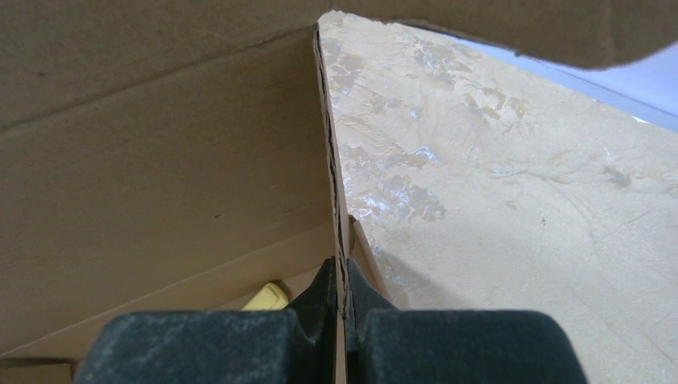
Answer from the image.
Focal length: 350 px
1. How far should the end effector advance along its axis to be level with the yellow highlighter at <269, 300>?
4.4 centimeters
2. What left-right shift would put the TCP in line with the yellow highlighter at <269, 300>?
left by 5.7 centimeters
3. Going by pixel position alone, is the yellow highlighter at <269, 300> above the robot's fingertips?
no
